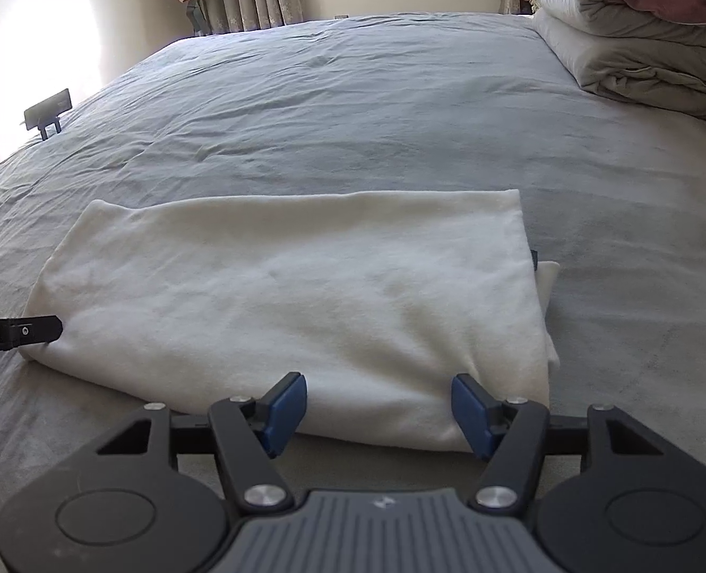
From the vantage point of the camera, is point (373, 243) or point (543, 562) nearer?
point (543, 562)

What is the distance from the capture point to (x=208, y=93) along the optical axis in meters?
0.653

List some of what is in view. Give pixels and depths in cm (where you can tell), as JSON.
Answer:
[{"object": "garment", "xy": [298, 296], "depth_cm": 21.2}, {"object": "small black stand", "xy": [48, 112]}, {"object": "folded grey duvet", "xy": [643, 30], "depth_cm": 34.3}]

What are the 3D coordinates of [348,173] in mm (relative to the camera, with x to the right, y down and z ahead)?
(-5, -97, 333)

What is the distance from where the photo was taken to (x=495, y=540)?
45 millimetres

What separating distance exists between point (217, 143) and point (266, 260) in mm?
280

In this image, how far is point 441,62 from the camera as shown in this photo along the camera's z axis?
58.3 cm

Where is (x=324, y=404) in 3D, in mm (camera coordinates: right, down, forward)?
(-12, 49, 161)

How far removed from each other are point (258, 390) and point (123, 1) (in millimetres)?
2574

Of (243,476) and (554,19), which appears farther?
(554,19)

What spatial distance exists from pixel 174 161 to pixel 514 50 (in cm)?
64.1

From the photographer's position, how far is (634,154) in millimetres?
299

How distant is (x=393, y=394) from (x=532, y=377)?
0.187 ft

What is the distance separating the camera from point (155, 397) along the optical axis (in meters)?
0.184

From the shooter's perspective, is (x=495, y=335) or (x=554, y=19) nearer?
(x=495, y=335)

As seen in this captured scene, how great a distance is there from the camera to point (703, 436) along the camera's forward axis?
12.6cm

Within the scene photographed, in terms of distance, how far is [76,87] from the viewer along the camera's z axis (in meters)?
1.527

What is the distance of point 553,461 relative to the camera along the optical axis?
131mm
